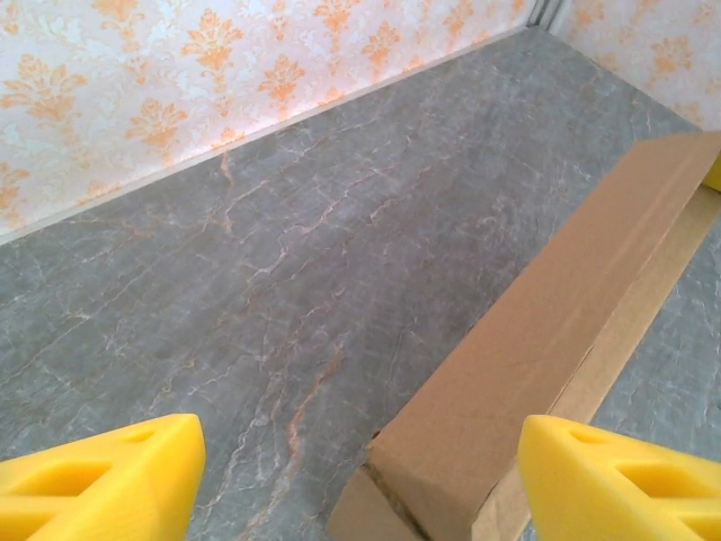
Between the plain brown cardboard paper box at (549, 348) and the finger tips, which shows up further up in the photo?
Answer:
the plain brown cardboard paper box at (549, 348)
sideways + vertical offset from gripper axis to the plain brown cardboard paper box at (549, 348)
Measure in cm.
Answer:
right by 7.9 / down by 3.8
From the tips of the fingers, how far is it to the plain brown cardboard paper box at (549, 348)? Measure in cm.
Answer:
12.3
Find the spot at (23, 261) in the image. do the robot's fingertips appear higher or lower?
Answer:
lower
